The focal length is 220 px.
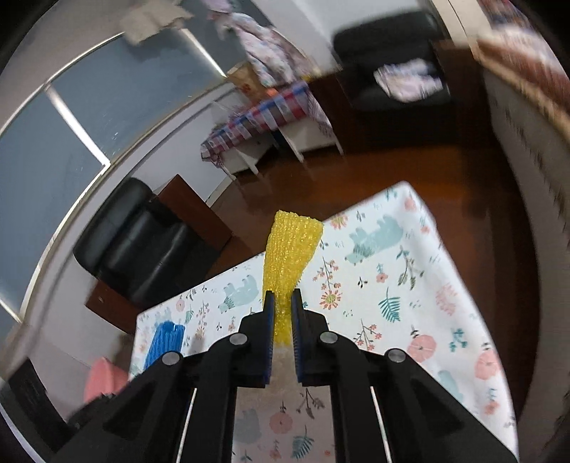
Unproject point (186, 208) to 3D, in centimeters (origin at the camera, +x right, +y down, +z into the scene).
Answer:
(-54.6, -19.0, 114.5)

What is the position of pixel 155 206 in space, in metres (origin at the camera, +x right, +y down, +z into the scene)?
(-0.788, -0.218, 1.174)

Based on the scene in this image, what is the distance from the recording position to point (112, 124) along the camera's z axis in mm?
1216

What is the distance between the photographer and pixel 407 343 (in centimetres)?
13.4

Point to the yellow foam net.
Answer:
(290, 250)

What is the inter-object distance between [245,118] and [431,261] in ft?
5.24

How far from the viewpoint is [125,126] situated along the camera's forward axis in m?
1.31

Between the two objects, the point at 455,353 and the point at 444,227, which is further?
the point at 444,227

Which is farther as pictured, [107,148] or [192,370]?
[107,148]

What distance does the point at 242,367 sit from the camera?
66 mm

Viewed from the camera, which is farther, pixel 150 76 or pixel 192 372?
pixel 150 76

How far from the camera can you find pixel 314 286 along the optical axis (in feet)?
0.71

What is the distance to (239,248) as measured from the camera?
1.30 m

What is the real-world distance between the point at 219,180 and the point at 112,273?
4.518 feet

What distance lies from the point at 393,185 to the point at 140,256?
5.116 ft

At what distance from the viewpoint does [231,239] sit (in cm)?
141.5

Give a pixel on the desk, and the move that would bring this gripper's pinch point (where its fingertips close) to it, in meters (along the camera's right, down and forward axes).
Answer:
[410,285], offset (0.106, 0.000, 0.031)

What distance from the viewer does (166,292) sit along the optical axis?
1.08m

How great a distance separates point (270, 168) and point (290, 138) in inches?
16.73
